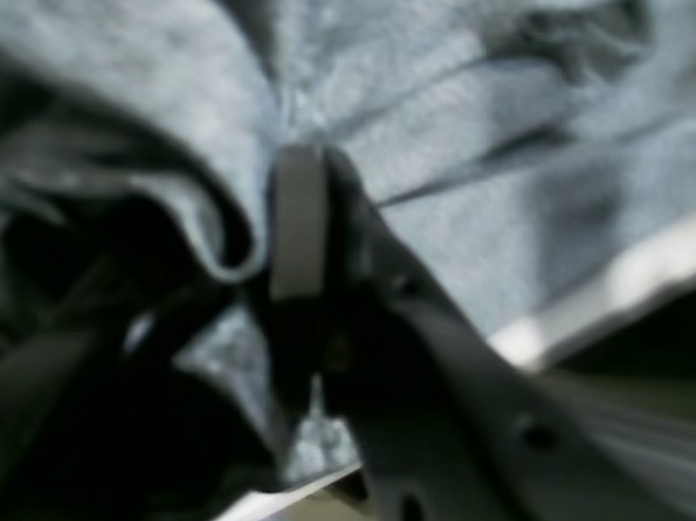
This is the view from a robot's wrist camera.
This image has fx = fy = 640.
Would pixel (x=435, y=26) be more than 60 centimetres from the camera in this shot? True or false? false
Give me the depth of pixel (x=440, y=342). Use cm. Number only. 7.8
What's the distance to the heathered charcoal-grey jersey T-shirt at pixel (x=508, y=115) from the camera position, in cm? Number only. 30.8
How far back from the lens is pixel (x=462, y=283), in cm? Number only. 27.7
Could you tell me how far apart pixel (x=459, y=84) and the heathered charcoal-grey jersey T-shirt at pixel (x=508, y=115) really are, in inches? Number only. 1.3
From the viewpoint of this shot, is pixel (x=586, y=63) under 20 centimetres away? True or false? false
